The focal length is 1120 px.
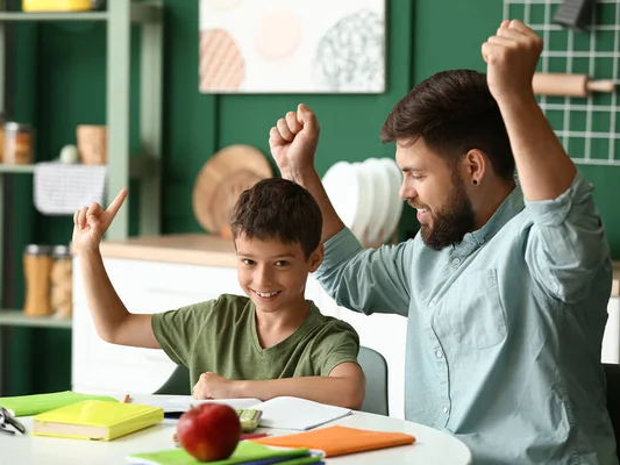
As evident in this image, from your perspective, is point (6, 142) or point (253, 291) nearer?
point (253, 291)

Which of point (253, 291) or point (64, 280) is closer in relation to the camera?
point (253, 291)

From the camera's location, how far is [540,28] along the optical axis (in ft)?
10.8

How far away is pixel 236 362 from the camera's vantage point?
77.8 inches

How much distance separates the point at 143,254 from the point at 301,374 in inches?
62.3

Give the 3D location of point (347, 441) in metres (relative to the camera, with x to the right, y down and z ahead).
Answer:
(0.05, 0.27, 1.47)

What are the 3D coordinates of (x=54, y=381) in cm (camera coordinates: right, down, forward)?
(-98, 57, 432)

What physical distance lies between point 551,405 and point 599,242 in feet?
0.94

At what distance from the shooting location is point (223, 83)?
3.85 m

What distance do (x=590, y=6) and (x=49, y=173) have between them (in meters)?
1.84

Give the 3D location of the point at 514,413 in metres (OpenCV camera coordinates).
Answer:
(0.32, 0.28, 1.74)

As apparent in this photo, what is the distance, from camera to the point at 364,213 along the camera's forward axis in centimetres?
319

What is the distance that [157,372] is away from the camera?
341cm

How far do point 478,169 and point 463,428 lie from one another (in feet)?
1.37

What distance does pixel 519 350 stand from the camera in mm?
1744

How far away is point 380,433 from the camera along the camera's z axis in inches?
60.0

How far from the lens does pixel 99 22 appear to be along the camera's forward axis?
412cm

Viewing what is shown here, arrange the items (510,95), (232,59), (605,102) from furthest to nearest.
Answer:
(232,59) → (605,102) → (510,95)

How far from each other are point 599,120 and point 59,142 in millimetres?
2044

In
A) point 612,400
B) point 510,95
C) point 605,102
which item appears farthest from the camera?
point 605,102

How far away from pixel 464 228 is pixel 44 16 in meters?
2.37

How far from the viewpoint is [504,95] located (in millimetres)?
1509

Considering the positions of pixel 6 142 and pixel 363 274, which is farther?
pixel 6 142
